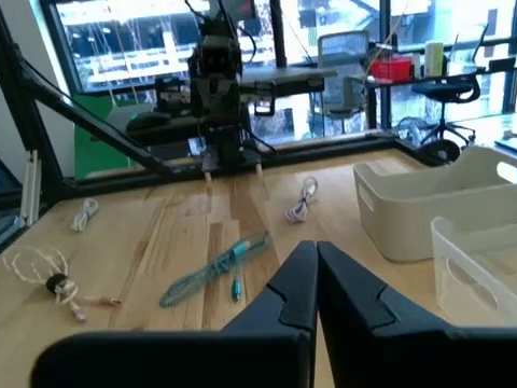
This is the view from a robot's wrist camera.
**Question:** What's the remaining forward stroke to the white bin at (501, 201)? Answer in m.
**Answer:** Roughly 0.243 m.

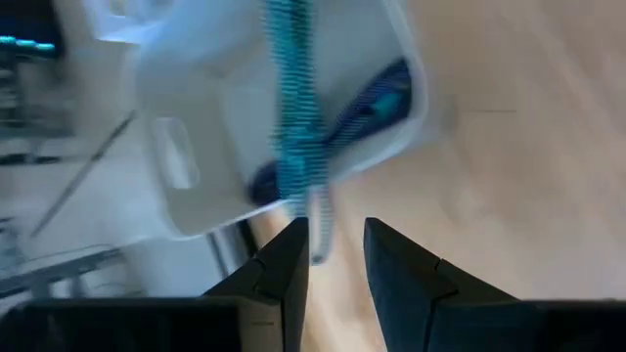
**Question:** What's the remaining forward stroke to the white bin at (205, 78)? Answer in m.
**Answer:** Roughly 0.186 m.

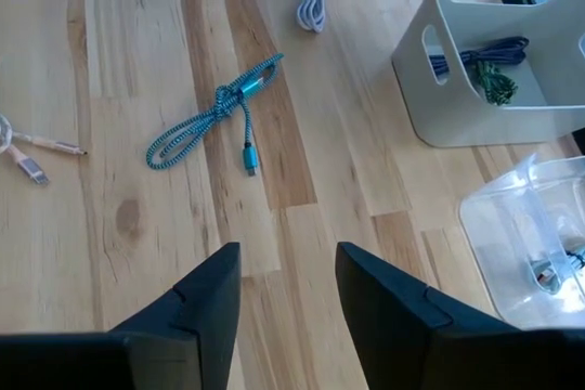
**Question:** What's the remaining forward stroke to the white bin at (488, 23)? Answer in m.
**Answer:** Roughly 0.311 m.

